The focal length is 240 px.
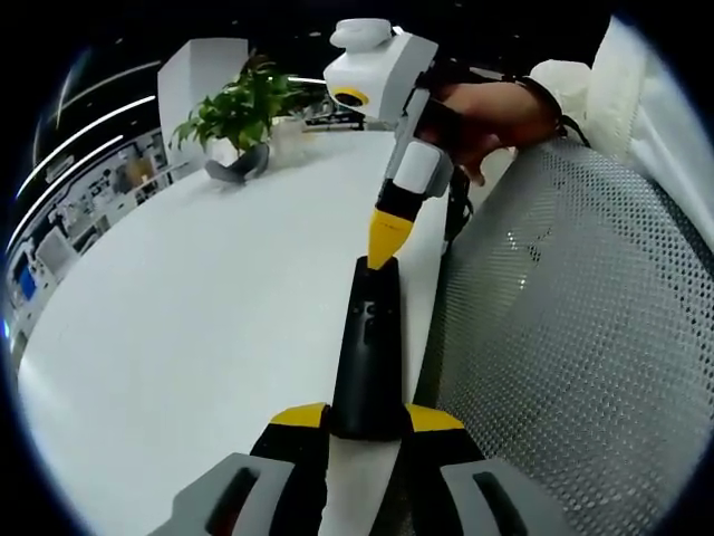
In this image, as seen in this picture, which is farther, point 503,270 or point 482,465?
point 503,270

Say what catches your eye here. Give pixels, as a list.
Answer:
- grey perforated mesh panel [569, 323]

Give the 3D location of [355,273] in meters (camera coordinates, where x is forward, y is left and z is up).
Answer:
(0.191, 0.011, 0.011)

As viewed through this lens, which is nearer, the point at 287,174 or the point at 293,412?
the point at 293,412

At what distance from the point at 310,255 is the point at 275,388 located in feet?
0.465

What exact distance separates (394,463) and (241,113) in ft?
2.274

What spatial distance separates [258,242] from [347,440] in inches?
9.33

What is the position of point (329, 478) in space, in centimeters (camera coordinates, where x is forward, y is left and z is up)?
(9.2, 2.1, -10.0)

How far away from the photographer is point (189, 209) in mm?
391

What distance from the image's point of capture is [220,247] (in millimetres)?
257

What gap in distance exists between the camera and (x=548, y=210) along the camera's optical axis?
11.1cm

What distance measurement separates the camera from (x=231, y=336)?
16.0 centimetres

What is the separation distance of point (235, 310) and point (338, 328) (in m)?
0.094

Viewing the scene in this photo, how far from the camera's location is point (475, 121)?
0.396ft

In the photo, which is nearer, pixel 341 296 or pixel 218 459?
pixel 218 459

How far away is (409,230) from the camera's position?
152 mm

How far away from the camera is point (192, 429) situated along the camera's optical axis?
0.333 feet

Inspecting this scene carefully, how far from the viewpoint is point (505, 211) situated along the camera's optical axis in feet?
0.507
